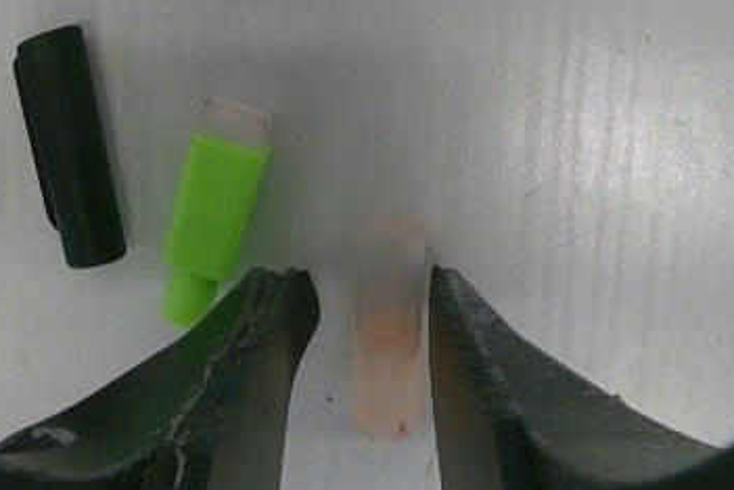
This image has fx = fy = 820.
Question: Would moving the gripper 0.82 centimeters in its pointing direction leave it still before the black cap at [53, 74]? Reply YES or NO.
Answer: YES

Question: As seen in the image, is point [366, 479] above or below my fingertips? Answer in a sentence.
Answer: In the image, point [366, 479] is below the fingertips.

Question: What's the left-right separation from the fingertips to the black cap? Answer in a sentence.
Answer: That's 5.2 centimeters to the left.

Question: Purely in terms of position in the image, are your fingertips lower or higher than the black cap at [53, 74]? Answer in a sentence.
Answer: In the image, the fingertips appear lower than the black cap at [53, 74].

